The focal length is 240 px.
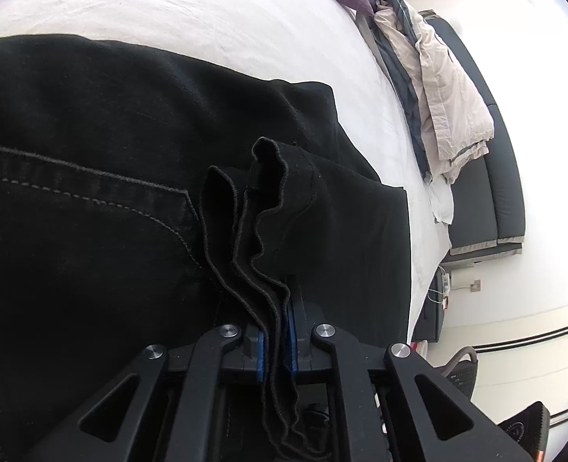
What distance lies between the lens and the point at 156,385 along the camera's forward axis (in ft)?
0.167

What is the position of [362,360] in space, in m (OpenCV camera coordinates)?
(0.023, 0.038, 0.062)

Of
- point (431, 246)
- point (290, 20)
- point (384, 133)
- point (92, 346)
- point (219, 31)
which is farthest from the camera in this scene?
point (431, 246)

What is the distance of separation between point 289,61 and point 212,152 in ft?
0.564

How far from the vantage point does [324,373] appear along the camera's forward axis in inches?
2.55

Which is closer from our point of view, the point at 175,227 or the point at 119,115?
the point at 119,115

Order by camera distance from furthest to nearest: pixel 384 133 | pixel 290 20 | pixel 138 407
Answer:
pixel 384 133
pixel 290 20
pixel 138 407

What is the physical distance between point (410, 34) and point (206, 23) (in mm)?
1058

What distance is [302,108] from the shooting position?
16.4 centimetres

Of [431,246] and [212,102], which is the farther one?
[431,246]

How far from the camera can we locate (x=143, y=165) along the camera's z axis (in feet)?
0.288

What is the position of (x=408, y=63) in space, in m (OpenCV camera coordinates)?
(0.529, -0.695, 0.747)

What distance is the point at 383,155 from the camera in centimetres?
43.8

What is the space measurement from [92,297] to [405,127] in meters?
1.067

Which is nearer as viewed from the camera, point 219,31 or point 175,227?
point 175,227

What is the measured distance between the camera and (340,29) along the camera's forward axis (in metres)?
0.477

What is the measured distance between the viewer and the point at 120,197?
0.262ft

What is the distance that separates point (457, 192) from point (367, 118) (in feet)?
4.347

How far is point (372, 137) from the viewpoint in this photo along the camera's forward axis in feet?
1.317

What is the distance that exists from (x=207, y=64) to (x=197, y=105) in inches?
1.23

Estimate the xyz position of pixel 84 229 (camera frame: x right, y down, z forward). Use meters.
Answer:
(-0.072, 0.000, 0.067)

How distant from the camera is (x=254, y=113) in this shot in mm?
137

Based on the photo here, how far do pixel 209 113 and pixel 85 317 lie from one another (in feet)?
0.371
